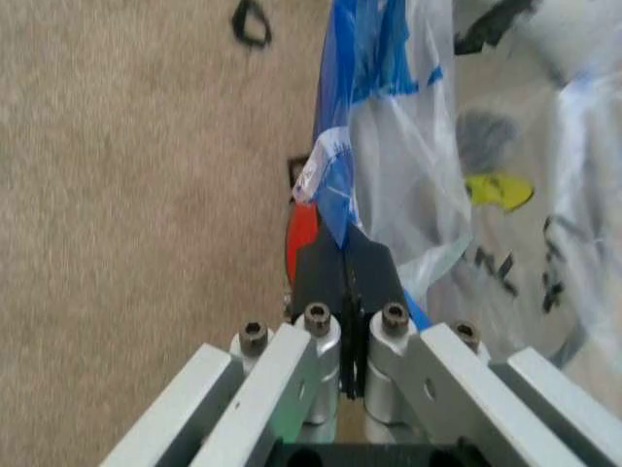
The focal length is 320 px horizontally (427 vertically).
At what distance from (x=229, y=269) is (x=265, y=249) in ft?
0.172

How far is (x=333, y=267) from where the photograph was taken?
0.378 feet

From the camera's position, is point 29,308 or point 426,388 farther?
point 29,308

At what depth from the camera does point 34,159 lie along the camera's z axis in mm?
373

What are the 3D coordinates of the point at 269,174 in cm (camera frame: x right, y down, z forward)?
(-5.6, -6.6, 45.8)

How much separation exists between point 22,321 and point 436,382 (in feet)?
1.428

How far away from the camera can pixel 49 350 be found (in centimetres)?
34.2

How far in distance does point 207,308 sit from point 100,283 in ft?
0.405

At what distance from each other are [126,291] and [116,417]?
0.105 metres

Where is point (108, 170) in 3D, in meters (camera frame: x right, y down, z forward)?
(-0.251, -0.061, 0.393)

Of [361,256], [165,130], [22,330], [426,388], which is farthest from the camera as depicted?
[165,130]

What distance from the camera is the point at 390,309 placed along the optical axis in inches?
3.60

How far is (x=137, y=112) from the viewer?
1.368 ft

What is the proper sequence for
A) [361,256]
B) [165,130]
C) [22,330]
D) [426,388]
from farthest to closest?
1. [165,130]
2. [22,330]
3. [361,256]
4. [426,388]

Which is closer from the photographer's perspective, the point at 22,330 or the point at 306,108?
the point at 22,330

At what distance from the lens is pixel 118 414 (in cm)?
35.0

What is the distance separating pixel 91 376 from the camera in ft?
1.147

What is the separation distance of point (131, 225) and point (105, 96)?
0.444 feet

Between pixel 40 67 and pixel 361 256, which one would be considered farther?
pixel 40 67

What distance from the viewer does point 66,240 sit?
36.6 centimetres

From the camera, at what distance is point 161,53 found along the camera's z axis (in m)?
0.440

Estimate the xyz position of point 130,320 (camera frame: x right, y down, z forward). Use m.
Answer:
(-0.210, 0.075, 0.370)
